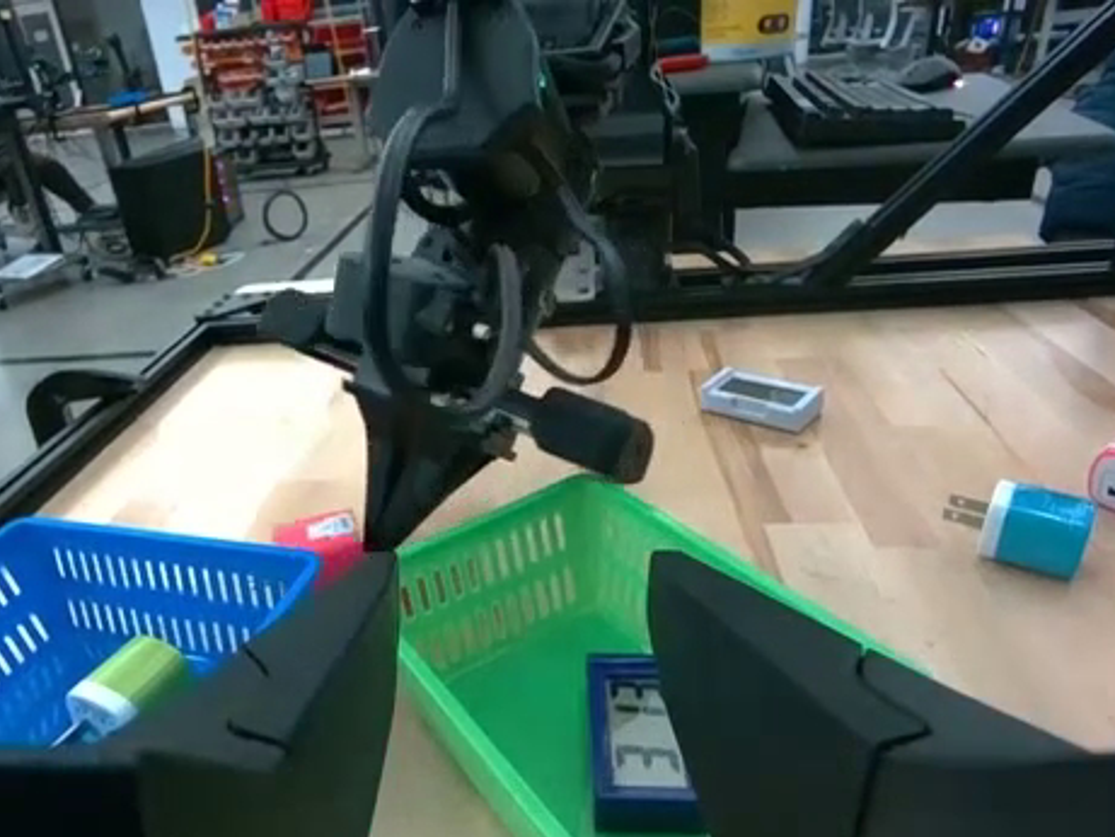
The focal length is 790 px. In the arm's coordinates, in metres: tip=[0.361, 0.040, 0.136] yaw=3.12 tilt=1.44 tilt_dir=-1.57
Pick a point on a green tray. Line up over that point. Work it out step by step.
Green tray: at (528, 581)
Spot straight below the gripper: below the picture
Error right in the picture ~ 0.003 m
Error up in the picture ~ 0.164 m
Picture right, in the arm's axes = (cos(yaw), sin(yaw)) = (cos(3.12), sin(3.12)) = (-1.000, 0.022)
Picture up, in the arm's axes = (-sin(yaw), cos(yaw)) = (-0.022, -1.000)
Move = error right * picture right + error up * picture up = 0.003 * (-1.000, 0.022) + 0.164 * (-0.022, -1.000) = (-0.007, -0.164) m
Goal = tip + move = (0.361, 0.040) + (-0.007, -0.164) = (0.354, -0.124) m
Length of the move = sqrt((-0.007)**2 + (-0.164)**2) = 0.164 m
Lined up before moving (within 0.02 m)? 0.164 >= 0.02, so no
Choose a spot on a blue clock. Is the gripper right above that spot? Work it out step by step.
Blue clock: at (646, 799)
Spot straight below the gripper: below the picture
Error right in the picture ~ 0.031 m
Error up in the picture ~ 0.068 m
Picture right, in the arm's axes = (cos(yaw), sin(yaw)) = (cos(3.12), sin(3.12)) = (-1.000, 0.022)
Picture up, in the arm's axes = (-sin(yaw), cos(yaw)) = (-0.022, -1.000)
Move = error right * picture right + error up * picture up = 0.031 * (-1.000, 0.022) + 0.068 * (-0.022, -1.000) = (-0.032, -0.067) m
Goal = tip + move = (0.361, 0.040) + (-0.032, -0.067) = (0.329, -0.027) m
Length of the move = sqrt((-0.032)**2 + (-0.067)**2) = 0.074 m
Lined up (within 0.02 m)? 0.074 >= 0.02, so no
